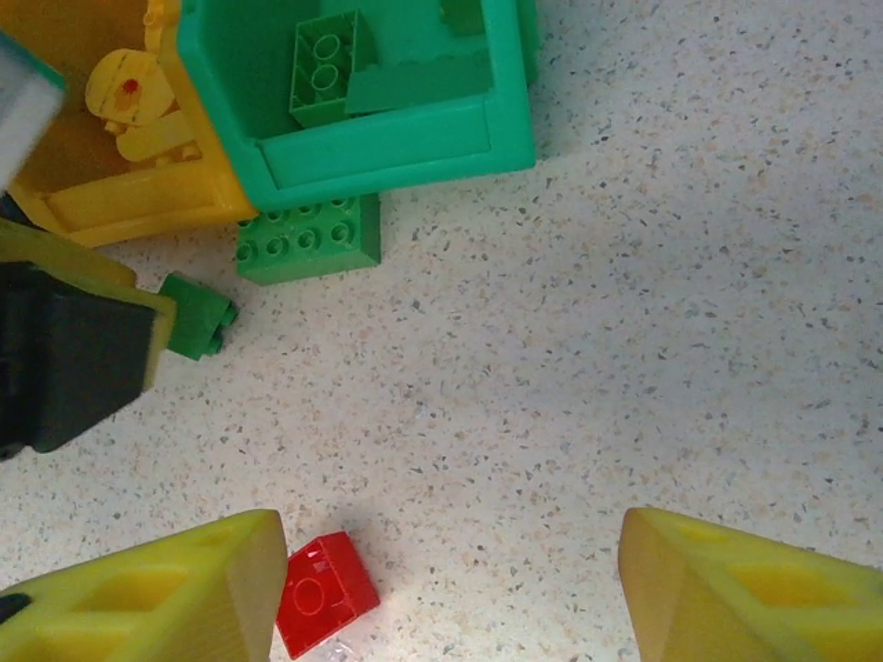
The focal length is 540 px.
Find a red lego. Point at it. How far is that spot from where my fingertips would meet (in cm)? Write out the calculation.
Where the fingertips would meet: pixel (451, 537), depth ≈ 9.3 cm
Red lego: pixel (324, 593), depth ≈ 19.4 cm
Forward = object depth - fingertip depth = 19.4 - 9.3 = 10.1 cm
Right of the fingertips ≈ -4.4 cm
Down from the fingertips ≈ 5.9 cm
Straight-line distance = sqrt(forward^2 + right^2 + down^2) = sqrt(10.1^2 + (-4.4)^2 + 5.9^2) = 12.5 cm
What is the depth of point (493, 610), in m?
0.196
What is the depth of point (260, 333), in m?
0.255
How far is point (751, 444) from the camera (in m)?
0.179
